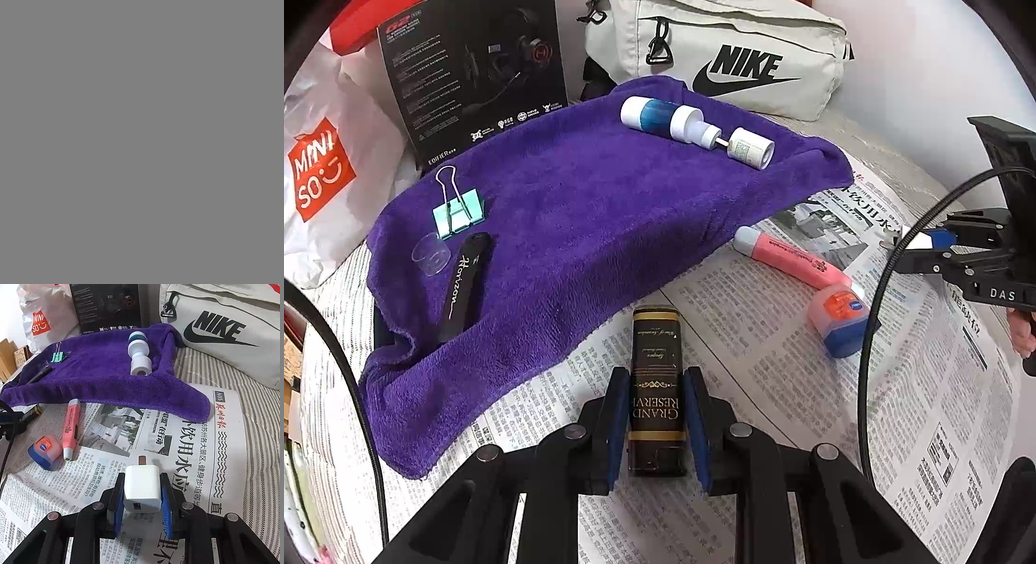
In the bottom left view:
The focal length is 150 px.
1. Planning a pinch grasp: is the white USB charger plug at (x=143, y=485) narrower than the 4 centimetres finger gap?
Yes
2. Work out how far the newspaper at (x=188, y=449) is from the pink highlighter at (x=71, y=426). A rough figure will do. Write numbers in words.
Thirteen centimetres
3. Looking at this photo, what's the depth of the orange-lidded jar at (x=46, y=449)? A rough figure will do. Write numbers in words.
Thirteen centimetres
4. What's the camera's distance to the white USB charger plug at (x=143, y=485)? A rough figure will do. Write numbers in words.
Ten centimetres
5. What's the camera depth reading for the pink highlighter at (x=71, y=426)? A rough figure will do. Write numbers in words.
Fifteen centimetres
